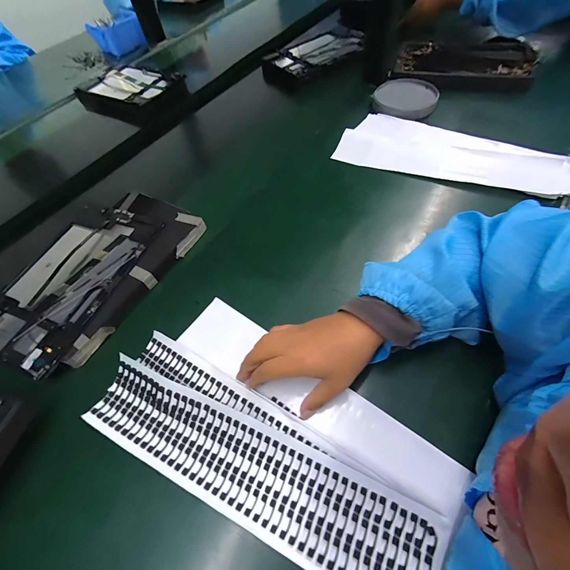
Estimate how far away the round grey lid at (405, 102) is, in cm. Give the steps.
Opposite edges: (372, 94), (437, 104)
Real size: about 12.2 cm
Size in pixels = sqrt((437 - 372)^2 + (104 - 94)^2) = 66 px
Focal length: about 290 px
Distance = focal length * real size / size in pixels = 290 * 12.2 / 66 = 53.6 cm
